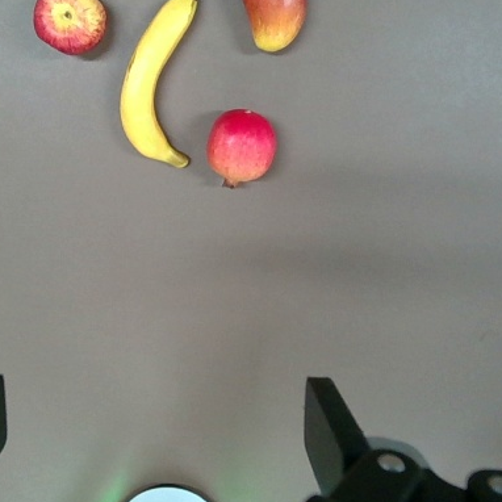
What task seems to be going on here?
Probably picking up fruit with a gripper.
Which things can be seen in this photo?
A banana, a red and yellow apple, a pomegranate, a red and yellow fruit that may be a mango, black gripper parts and a pale round object are in view.
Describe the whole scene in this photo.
Several pieces of fruit lie spread out on a plain grey surface, near the top of the view. Black parts of a gripper show at the lower edges, and a pale round shape is partly visible at the bottom. The middle of the surface is empty.
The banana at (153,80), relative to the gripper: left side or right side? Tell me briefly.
left
